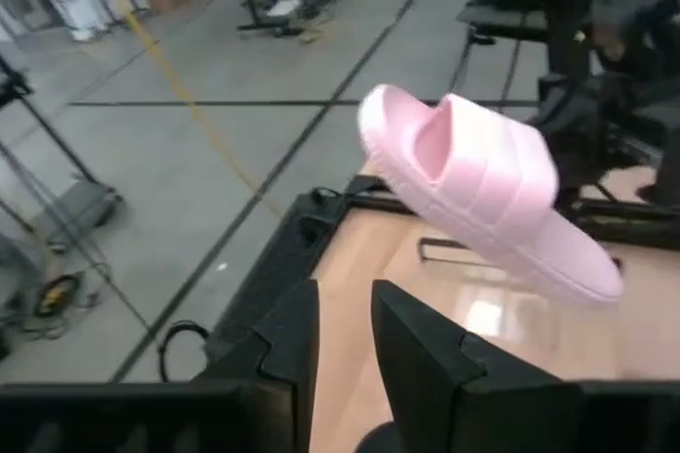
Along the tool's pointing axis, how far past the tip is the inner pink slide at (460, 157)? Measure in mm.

150

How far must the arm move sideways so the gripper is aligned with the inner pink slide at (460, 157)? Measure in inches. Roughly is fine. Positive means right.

3

